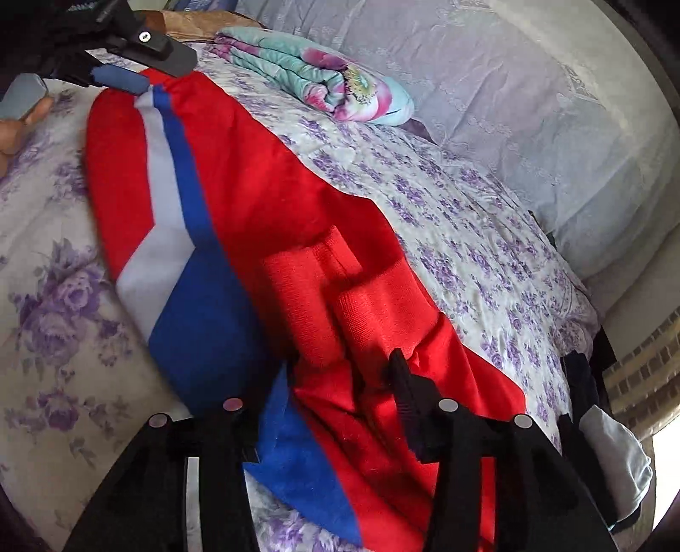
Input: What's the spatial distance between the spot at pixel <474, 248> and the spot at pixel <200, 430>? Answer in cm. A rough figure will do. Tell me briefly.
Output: roughly 47 centimetres
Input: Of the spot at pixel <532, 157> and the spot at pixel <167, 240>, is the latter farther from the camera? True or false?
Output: False
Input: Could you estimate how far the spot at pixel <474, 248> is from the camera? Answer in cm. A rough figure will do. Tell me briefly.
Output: 42 centimetres, roughly.
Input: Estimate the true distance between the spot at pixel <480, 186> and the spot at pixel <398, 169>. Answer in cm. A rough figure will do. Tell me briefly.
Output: approx 36 centimetres
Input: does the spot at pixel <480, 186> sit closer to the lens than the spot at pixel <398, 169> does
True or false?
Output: False
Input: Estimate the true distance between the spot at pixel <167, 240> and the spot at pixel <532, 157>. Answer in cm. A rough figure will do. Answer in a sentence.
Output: My estimate is 87 centimetres.
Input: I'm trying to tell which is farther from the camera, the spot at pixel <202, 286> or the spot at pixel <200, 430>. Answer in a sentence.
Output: The spot at pixel <202, 286> sits farther back.
